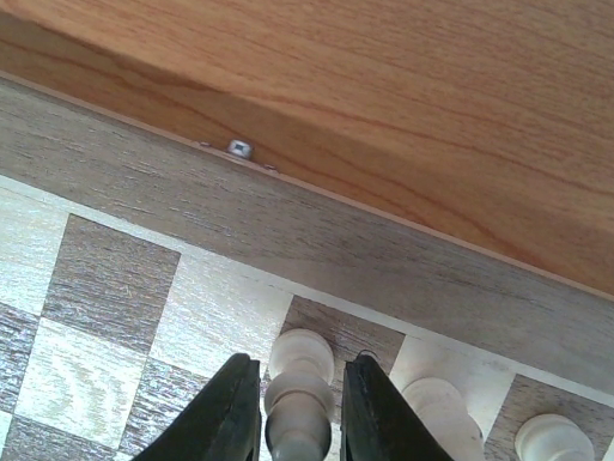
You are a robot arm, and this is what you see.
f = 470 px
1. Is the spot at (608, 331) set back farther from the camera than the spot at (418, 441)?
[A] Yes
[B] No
A
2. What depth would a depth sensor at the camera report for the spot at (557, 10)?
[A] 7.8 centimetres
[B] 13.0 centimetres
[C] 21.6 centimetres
B
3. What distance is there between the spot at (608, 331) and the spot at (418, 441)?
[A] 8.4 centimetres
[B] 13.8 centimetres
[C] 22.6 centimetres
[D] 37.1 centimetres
A
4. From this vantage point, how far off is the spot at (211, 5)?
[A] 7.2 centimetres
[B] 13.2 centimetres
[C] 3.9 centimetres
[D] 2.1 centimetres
B
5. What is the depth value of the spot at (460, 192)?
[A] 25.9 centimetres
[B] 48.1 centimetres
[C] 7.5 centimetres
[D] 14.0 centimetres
D
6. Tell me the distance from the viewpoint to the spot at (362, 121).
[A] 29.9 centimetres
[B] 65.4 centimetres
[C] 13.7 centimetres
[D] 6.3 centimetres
C
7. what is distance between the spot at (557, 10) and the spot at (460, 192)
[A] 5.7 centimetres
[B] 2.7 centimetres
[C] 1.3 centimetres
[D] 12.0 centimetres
A
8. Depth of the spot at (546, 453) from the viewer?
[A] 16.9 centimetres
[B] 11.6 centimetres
B
